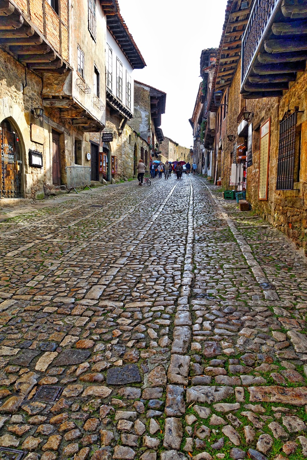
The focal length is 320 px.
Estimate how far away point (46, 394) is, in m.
2.295
